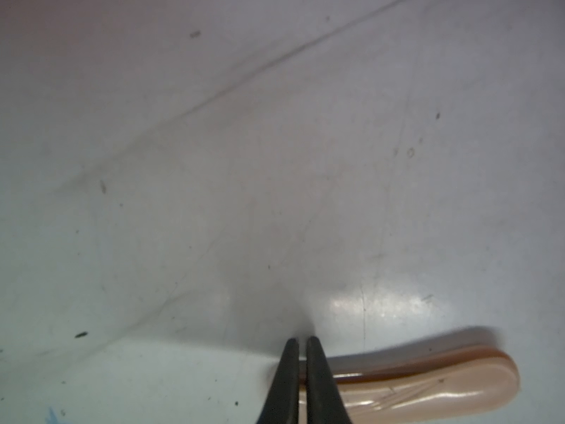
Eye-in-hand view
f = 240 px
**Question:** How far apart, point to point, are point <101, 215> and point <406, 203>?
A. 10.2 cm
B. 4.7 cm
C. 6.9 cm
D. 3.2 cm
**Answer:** A

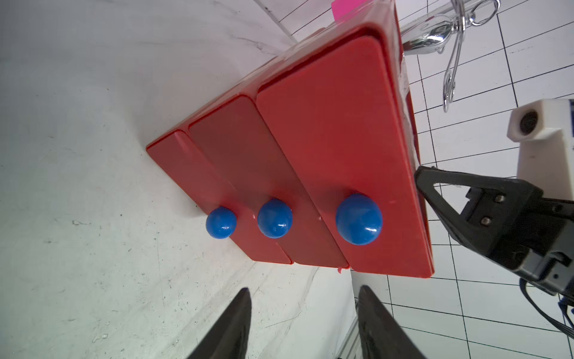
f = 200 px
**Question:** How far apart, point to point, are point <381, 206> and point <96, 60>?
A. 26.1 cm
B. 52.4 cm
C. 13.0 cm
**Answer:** A

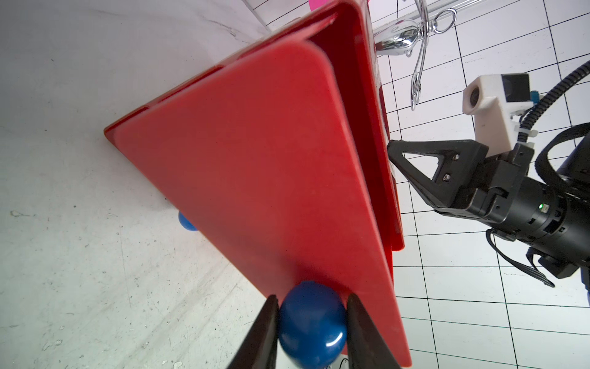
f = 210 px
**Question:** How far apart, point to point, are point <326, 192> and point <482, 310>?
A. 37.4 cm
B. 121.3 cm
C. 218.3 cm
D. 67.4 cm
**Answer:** D

